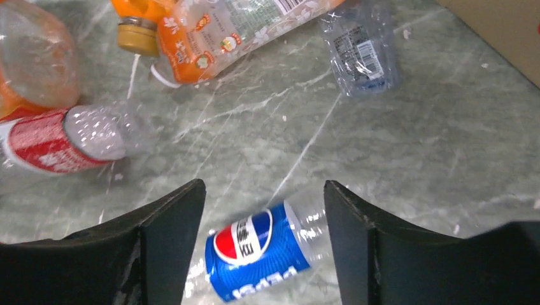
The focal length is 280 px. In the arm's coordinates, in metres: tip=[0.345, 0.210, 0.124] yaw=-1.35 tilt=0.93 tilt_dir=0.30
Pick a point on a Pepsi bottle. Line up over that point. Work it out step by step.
Pepsi bottle: pixel (272, 244)
Spot straight below the gripper: (282, 177)
Offset right in the picture ~ -0.003 m
Offset up in the picture ~ -0.049 m
Picture right, in the arm's axes = (cos(yaw), sin(yaw)) = (cos(-1.35), sin(-1.35)) = (0.219, -0.976)
Picture up, in the arm's axes = (-sin(yaw), cos(yaw)) = (0.976, 0.219)
Move = offset right * picture right + offset up * picture up = -0.003 * (0.219, -0.976) + (-0.049) * (0.976, 0.219) = (-0.048, -0.008) m
Goal = tip + move = (0.345, 0.210) + (-0.048, -0.008) = (0.297, 0.202) m
Distance to move = sqrt((-0.048)**2 + (-0.008)**2) = 0.049 m
Lined up to begin with (within 0.02 m)? 0.049 >= 0.02, so no
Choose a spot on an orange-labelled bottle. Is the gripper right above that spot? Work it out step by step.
Orange-labelled bottle: pixel (137, 44)
Spot straight below the gripper: (282, 177)
Offset right in the picture ~ -0.126 m
Offset up in the picture ~ 0.118 m
Picture right, in the arm's axes = (cos(yaw), sin(yaw)) = (cos(-1.35), sin(-1.35)) = (0.219, -0.976)
Picture up, in the arm's axes = (-sin(yaw), cos(yaw)) = (0.976, 0.219)
Move = offset right * picture right + offset up * picture up = -0.126 * (0.219, -0.976) + 0.118 * (0.976, 0.219) = (0.088, 0.149) m
Goal = tip + move = (0.345, 0.210) + (0.088, 0.149) = (0.433, 0.359) m
Distance to move = sqrt(0.088**2 + 0.149**2) = 0.173 m
Lined up (within 0.02 m)? 0.173 >= 0.02, so no
